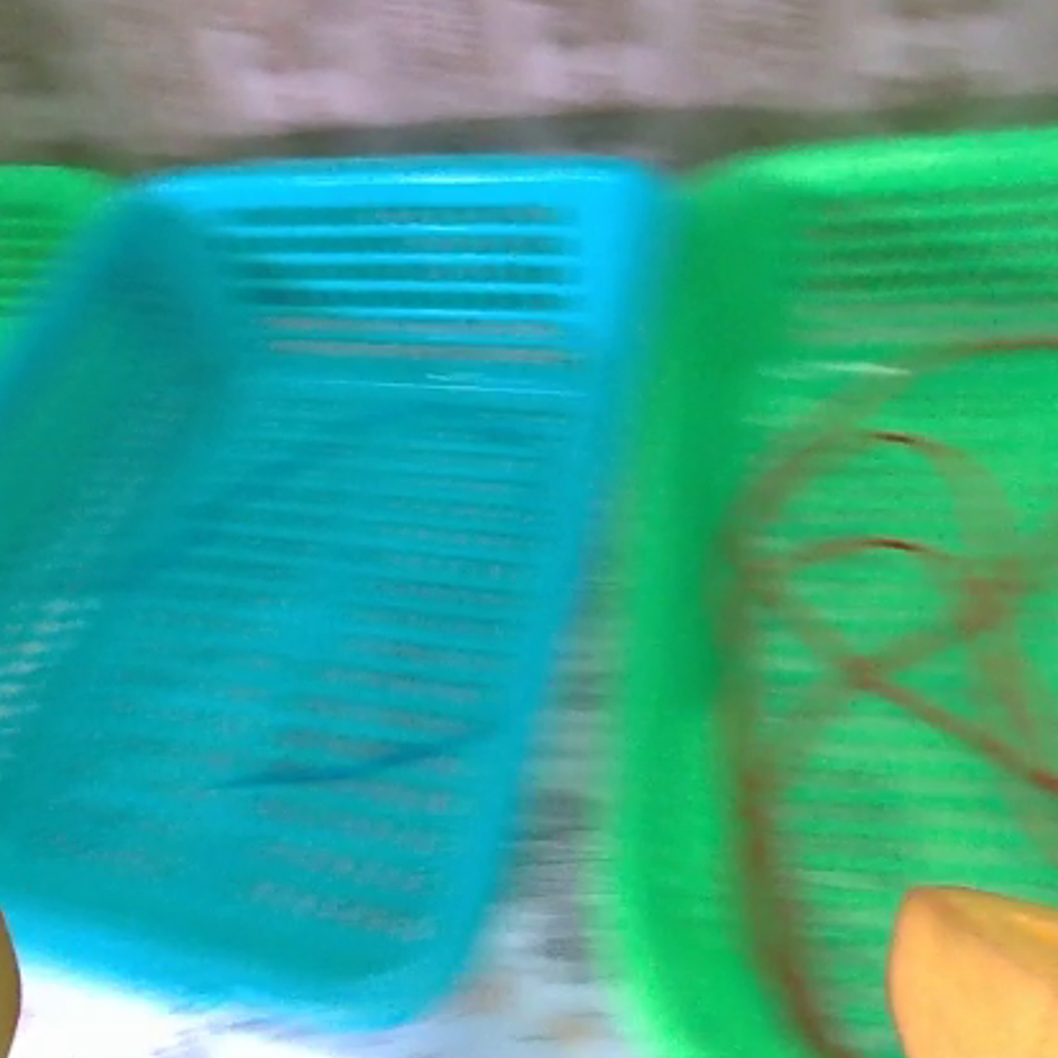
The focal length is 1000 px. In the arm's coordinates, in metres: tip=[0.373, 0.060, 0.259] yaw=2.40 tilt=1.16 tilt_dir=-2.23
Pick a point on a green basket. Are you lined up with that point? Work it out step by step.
Green basket: pixel (941, 566)
Spot straight below the gripper: below the picture
Error right in the picture ≈ 0.156 m
Error up in the picture ≈ 0.215 m
Picture right, in the arm's axes = (cos(yaw), sin(yaw)) = (cos(2.40), sin(2.40)) = (-0.737, 0.675)
Picture up, in the arm's axes = (-sin(yaw), cos(yaw)) = (-0.675, -0.737)
Move = error right * picture right + error up * picture up = 0.156 * (-0.737, 0.675) + 0.215 * (-0.675, -0.737) = (-0.260, -0.053) m
New position = tip + move = (0.373, 0.060) + (-0.260, -0.053) = (0.113, 0.007) m
Distance to move = sqrt((-0.260)^2 + (-0.053)^2) = 0.265 m
Lined up (within 0.02 m)? 0.265 >= 0.02, so no
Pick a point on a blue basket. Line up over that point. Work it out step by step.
Blue basket: pixel (182, 665)
Spot straight below the gripper: below the picture
Error right in the picture ≈ -0.155 m
Error up in the picture ≈ 0.212 m
Picture right, in the arm's axes = (cos(yaw), sin(yaw)) = (cos(2.40), sin(2.40)) = (-0.737, 0.675)
Picture up, in the arm's axes = (-sin(yaw), cos(yaw)) = (-0.675, -0.737)
Move = error right * picture right + error up * picture up = -0.155 * (-0.737, 0.675) + 0.212 * (-0.675, -0.737) = (-0.029, -0.261) m
New position = tip + move = (0.373, 0.060) + (-0.029, -0.261) = (0.344, -0.201) m
Distance to move = sqrt((-0.029)^2 + (-0.261)^2) = 0.263 m
Lined up to begin with (within 0.02 m)? 0.263 >= 0.02, so no
